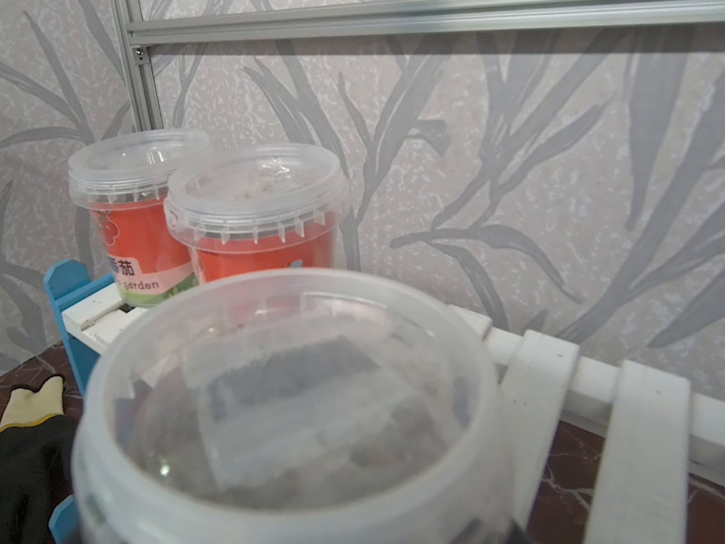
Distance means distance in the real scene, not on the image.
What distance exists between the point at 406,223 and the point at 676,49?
0.293m

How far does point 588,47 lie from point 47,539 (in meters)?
0.477

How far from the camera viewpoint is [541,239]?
0.506 metres

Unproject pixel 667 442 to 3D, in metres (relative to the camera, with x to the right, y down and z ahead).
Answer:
(0.089, 0.046, 0.157)

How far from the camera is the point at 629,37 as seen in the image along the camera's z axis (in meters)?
0.398

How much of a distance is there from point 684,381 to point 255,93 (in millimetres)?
566

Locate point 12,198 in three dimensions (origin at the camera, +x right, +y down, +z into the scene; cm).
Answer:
(-50.7, -9.7, 57.8)

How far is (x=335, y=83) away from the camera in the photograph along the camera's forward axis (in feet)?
1.777

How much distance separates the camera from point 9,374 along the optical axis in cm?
56.8

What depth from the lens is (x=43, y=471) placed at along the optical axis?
0.422 meters

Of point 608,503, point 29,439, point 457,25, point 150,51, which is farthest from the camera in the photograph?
point 150,51

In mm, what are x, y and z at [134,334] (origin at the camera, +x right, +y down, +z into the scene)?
(-43, 11, 81)

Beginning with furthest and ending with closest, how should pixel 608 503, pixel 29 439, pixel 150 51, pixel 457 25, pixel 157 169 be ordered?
pixel 150 51, pixel 29 439, pixel 457 25, pixel 157 169, pixel 608 503

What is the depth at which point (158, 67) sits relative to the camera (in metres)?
0.673

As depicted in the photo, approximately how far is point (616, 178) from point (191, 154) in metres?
0.403

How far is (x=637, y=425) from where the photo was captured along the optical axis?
162mm

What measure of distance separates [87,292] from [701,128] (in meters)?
0.470

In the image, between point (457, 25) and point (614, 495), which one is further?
point (457, 25)

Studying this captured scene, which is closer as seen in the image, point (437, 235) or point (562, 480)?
point (562, 480)

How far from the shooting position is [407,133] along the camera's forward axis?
0.525 metres

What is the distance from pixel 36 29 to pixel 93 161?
0.554 m

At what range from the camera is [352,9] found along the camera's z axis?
1.471 feet

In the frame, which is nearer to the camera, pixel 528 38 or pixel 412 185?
pixel 528 38
